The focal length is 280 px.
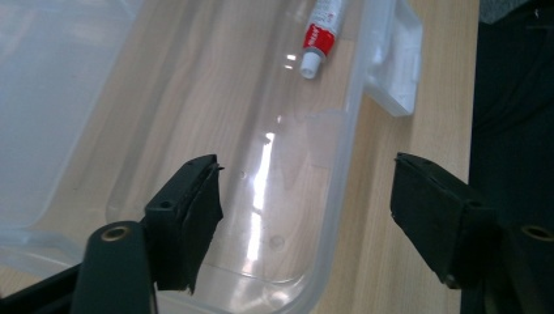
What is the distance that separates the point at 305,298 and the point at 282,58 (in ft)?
0.658

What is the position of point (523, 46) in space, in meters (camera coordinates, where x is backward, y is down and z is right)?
(-0.266, -0.105, 0.233)

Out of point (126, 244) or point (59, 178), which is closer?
point (126, 244)

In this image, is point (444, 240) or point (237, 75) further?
point (237, 75)

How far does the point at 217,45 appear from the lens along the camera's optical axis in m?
0.275

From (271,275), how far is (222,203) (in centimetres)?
6.7

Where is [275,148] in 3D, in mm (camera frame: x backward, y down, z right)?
(-236, -7, -2)

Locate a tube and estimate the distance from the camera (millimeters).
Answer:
[319,34], 240 millimeters

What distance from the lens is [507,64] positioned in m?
0.262

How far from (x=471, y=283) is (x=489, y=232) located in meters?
0.014

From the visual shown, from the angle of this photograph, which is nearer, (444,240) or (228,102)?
(444,240)

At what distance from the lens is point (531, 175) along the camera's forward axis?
23.3cm

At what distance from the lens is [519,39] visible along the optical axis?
0.270 metres

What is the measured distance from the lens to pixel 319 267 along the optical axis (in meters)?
0.206

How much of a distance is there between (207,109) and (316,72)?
0.103 meters

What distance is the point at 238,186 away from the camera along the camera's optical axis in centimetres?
23.1

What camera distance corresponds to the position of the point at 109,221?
0.236m

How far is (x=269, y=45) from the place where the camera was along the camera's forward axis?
0.871 feet
